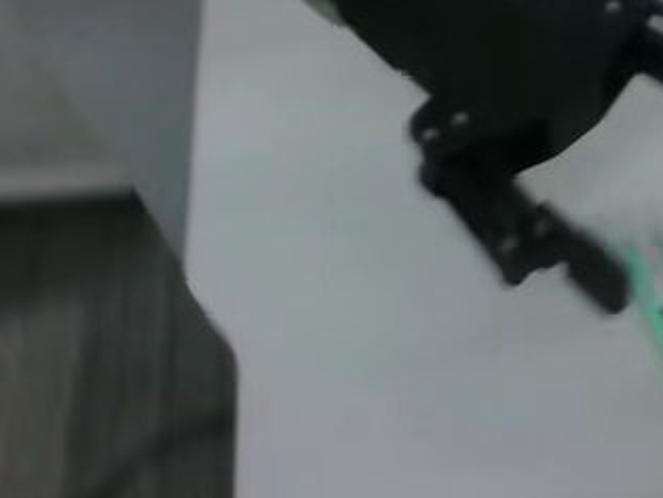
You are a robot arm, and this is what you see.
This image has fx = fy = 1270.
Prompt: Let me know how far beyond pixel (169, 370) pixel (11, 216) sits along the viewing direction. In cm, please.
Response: roughly 28.3 centimetres

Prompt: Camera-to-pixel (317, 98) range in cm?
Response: roughly 57.5 centimetres

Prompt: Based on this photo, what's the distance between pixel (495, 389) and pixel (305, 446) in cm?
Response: roughly 6.9 centimetres

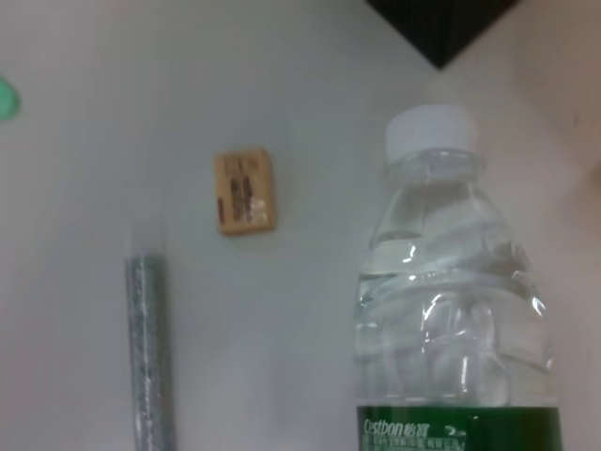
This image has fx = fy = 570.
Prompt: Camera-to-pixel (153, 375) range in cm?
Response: roughly 21.6 centimetres

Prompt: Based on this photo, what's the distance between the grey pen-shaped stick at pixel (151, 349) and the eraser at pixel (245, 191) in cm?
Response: roughly 7.0 centimetres

